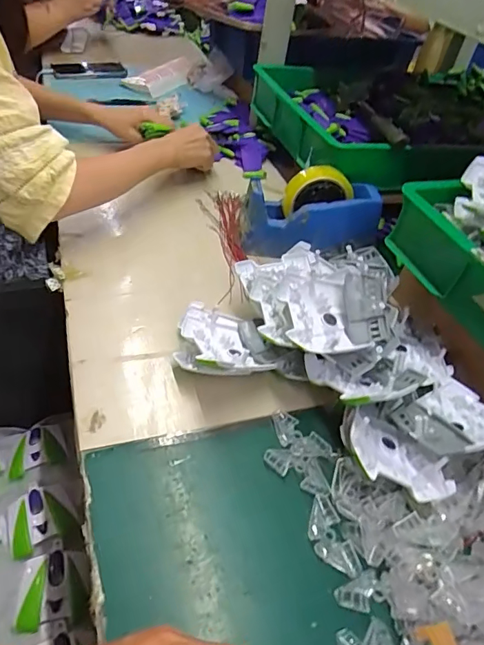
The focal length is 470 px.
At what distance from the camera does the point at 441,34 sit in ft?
3.28

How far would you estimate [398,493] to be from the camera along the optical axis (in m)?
0.42

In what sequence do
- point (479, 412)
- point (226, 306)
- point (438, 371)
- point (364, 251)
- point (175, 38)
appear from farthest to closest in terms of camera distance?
point (175, 38) > point (364, 251) > point (226, 306) > point (438, 371) > point (479, 412)

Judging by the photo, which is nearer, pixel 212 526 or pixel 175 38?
pixel 212 526

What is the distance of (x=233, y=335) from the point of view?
53.1 cm

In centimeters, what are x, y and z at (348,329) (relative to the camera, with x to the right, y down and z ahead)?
(11.2, 0.8, 49.0)

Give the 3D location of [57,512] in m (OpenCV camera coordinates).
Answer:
(-0.277, 0.285, 0.698)

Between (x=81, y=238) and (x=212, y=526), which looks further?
(x=81, y=238)

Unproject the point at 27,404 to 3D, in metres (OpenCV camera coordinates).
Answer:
(-0.348, 0.132, 0.755)

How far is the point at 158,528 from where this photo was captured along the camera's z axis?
0.39 metres

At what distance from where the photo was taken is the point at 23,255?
2.472 ft

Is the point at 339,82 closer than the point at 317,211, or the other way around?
the point at 317,211

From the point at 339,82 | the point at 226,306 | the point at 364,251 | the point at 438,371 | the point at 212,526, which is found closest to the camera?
the point at 212,526

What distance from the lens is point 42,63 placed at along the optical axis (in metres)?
1.18

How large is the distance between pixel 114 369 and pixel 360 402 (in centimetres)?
26.3

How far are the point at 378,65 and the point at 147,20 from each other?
2.708ft

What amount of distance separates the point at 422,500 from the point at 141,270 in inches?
17.14

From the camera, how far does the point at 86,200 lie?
0.61 meters

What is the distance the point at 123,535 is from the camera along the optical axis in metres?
0.38

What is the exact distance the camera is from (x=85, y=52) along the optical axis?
4.197 ft

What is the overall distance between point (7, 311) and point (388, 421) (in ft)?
1.66

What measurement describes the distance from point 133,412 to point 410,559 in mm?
282

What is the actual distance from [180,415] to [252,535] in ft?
0.45
